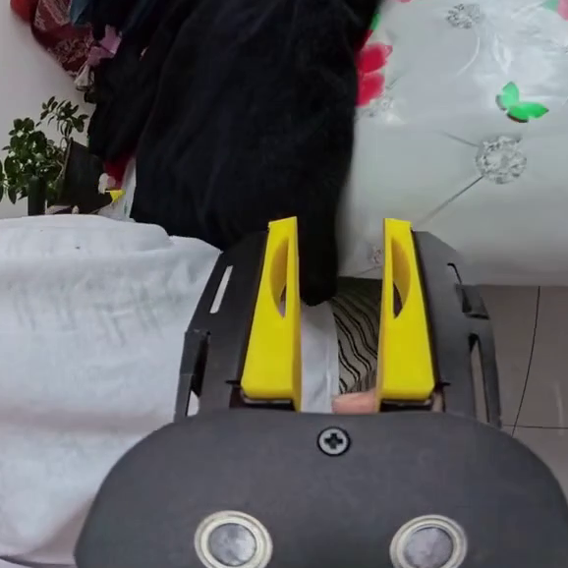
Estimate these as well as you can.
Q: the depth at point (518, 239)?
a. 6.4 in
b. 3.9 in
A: a.
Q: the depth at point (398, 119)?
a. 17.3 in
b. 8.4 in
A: b.
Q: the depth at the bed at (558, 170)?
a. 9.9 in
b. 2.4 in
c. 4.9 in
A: c.
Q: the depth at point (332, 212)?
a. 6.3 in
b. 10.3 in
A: b.
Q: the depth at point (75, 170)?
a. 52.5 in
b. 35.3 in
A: b.
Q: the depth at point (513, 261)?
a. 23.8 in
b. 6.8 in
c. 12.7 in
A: b.
